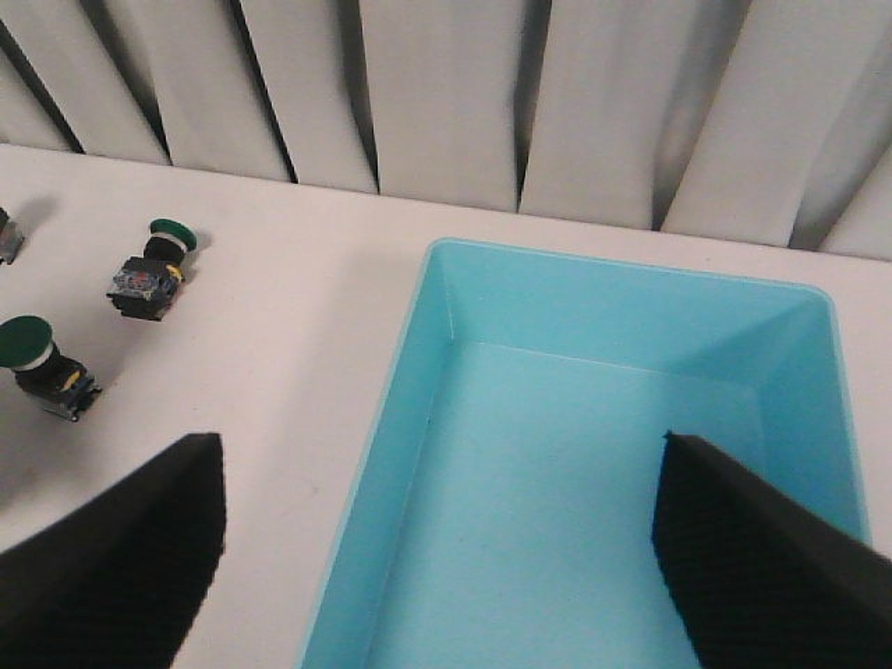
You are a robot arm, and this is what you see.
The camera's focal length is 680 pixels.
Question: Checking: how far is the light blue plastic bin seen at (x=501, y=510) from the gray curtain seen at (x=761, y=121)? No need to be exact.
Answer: 305 mm

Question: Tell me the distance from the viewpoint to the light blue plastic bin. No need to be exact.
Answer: 430 mm

